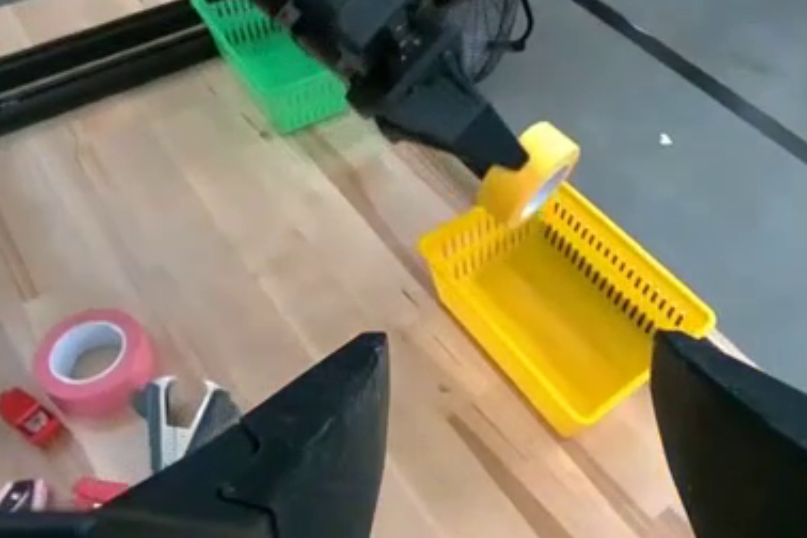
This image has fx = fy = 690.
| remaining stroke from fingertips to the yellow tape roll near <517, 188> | 11 in |
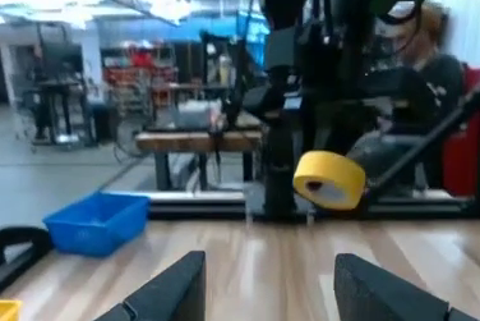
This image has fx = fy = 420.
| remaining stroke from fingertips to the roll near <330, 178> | 10 in |
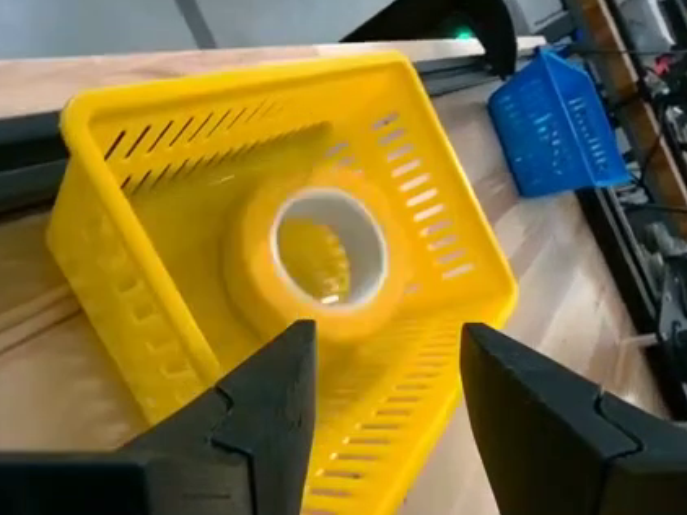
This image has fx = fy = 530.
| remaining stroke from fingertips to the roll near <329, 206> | 4 in |
